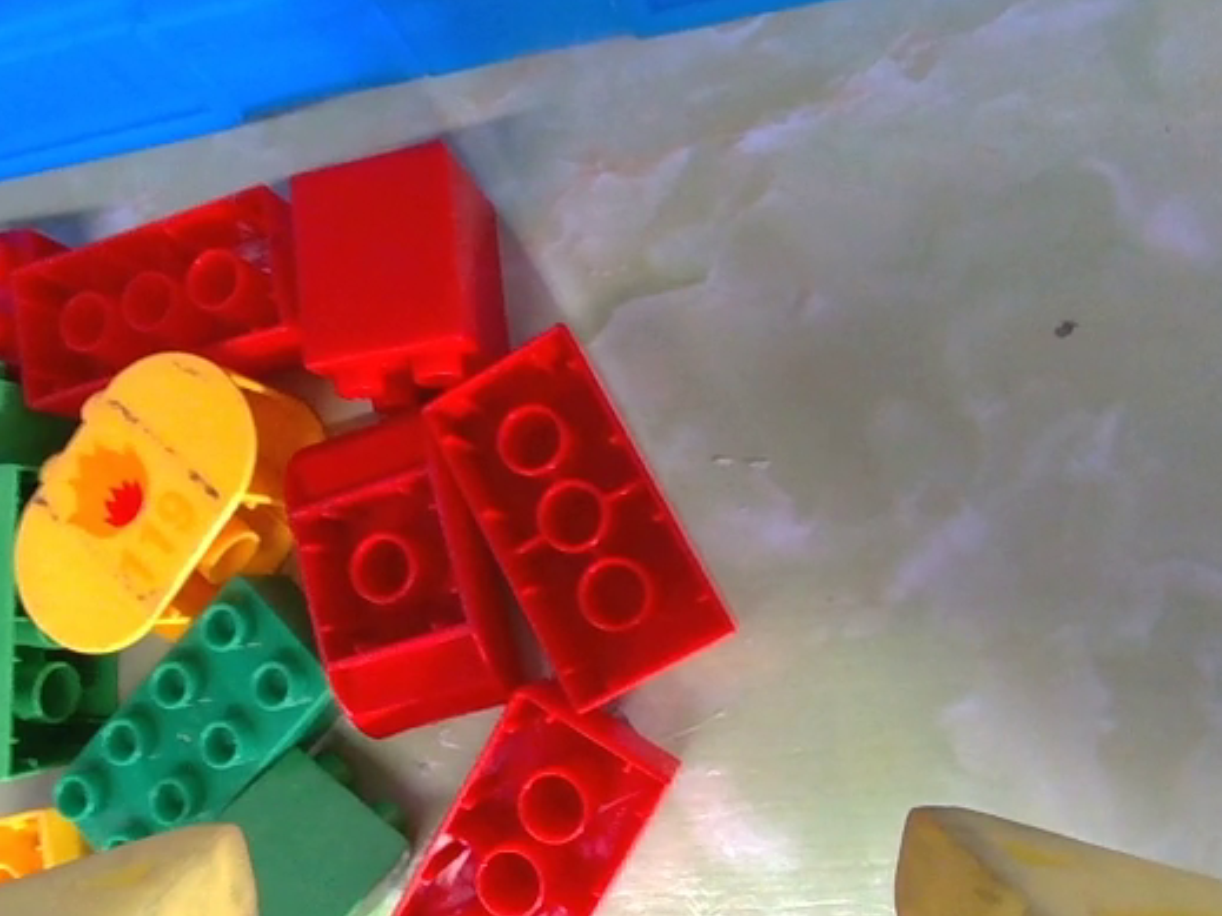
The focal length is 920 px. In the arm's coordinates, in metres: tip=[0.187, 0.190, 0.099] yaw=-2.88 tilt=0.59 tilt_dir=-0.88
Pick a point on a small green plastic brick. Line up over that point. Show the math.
Small green plastic brick: at (238, 691)
Going straight down, the gripper lands at: (696, 733)
Error right in the picture ≈ -0.086 m
Error up in the picture ≈ 0.010 m
Picture right, in the arm's axes = (cos(yaw), sin(yaw)) = (cos(-2.88), sin(-2.88)) = (-0.966, -0.259)
Picture up, in the arm's axes = (-sin(yaw), cos(yaw)) = (0.259, -0.966)
Move = error right × picture right + error up × picture up = -0.086 × (-0.966, -0.259) + 0.010 × (0.259, -0.966) = (0.086, 0.013) m
New position = tip + move = (0.187, 0.190) + (0.086, 0.013) = (0.273, 0.203) m
Distance to move = √(0.086² + 0.013²) = 0.087 m
Lined up to begin with (within 0.02 m)? 0.087 ≥ 0.02, so no
